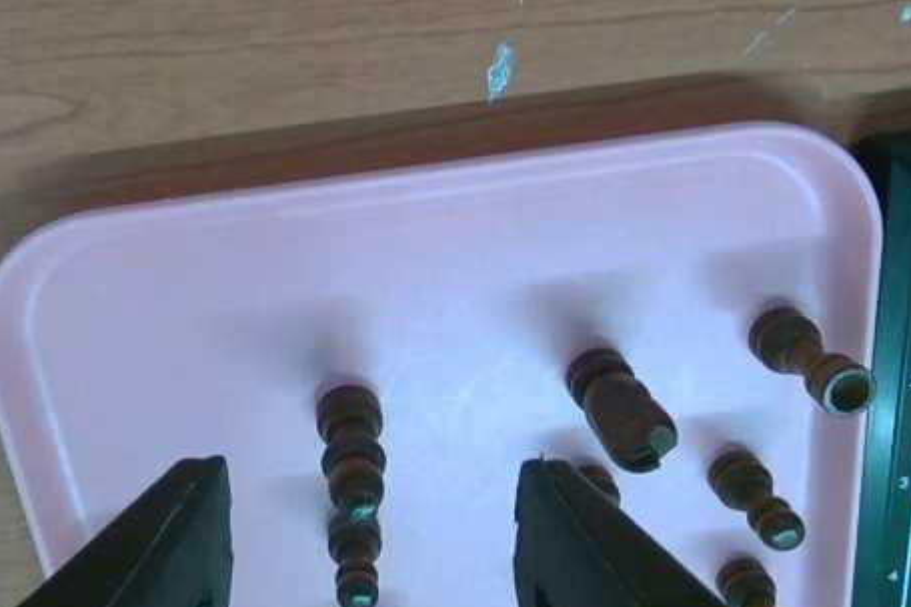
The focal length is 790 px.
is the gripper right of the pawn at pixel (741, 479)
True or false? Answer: false
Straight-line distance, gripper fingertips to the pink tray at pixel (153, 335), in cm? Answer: Something like 11.7 cm.
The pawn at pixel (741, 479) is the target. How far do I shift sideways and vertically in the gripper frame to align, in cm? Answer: The alignment correction needed for the pawn at pixel (741, 479) in the tool frame is 10.0 cm to the right and 8.2 cm down.
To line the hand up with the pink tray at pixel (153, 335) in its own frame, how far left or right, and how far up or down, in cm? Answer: Move 5.6 cm to the left and 3.7 cm down.
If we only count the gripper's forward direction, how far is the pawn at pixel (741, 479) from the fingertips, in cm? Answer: It's 9.3 cm.
